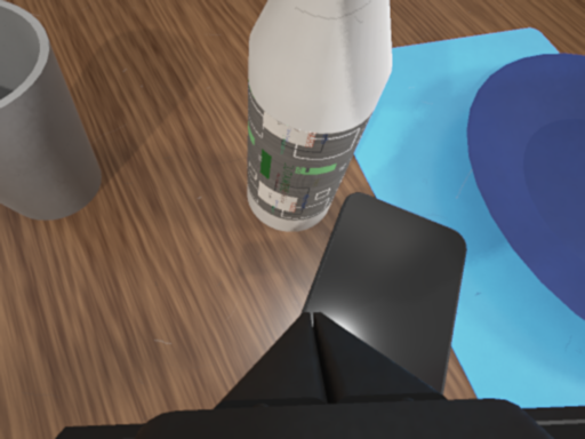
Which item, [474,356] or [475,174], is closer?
[474,356]

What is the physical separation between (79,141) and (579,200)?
0.983 feet

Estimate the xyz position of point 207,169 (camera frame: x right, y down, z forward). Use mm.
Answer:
(-52, -30, 212)

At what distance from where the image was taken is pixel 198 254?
0.188 m

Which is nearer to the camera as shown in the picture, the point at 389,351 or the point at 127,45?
the point at 389,351

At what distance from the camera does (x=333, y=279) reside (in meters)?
0.181

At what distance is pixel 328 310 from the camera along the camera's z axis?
0.571 ft

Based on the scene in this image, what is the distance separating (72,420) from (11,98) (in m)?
0.131

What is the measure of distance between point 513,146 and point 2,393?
1.044 feet

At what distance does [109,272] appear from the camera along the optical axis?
17.8 cm

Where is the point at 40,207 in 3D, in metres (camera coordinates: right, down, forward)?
(-0.124, -0.006, 0.171)

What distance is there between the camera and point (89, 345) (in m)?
0.162

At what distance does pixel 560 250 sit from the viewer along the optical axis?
0.208 m

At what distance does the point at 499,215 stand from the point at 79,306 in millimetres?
228

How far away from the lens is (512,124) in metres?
0.247

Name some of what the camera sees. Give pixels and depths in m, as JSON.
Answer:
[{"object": "bottle", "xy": [311, 102], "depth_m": 0.111}, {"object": "phone", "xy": [392, 284], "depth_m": 0.184}, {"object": "cup", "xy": [39, 126], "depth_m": 0.133}]

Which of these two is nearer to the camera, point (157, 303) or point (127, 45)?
point (157, 303)

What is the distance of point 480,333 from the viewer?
0.613ft
